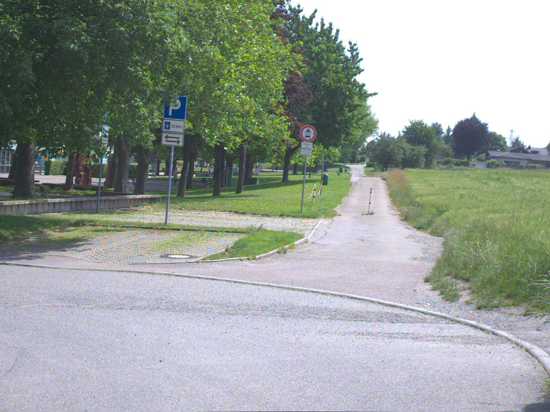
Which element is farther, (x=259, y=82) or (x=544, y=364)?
(x=259, y=82)

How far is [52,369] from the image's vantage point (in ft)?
32.9

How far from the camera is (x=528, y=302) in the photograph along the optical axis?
1480 centimetres

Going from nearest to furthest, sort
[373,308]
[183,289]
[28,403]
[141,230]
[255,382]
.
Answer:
1. [28,403]
2. [255,382]
3. [373,308]
4. [183,289]
5. [141,230]

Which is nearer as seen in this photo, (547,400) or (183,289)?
(547,400)

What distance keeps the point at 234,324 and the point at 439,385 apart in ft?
14.8

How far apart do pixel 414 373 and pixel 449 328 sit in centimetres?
357

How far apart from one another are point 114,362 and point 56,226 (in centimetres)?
1919

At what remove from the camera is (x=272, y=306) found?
1559 cm

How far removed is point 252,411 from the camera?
26.5ft

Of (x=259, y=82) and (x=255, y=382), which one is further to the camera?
(x=259, y=82)

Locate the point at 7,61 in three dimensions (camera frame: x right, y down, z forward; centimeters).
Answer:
(-534, -286, 2350)

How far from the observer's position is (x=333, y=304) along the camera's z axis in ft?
52.0

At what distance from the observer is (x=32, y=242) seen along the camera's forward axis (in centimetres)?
2649

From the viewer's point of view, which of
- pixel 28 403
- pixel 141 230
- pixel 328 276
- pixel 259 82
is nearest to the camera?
pixel 28 403

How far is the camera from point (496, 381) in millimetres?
9402

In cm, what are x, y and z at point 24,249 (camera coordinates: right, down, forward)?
(-529, 92, 2495)

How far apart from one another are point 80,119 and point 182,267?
837 centimetres

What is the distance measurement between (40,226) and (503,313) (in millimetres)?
16370

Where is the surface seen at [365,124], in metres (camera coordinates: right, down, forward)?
(6.08, -5.42, 79.08)

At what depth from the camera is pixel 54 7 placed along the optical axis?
26.7m

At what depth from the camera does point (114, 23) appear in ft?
82.4

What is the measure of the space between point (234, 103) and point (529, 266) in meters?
32.2
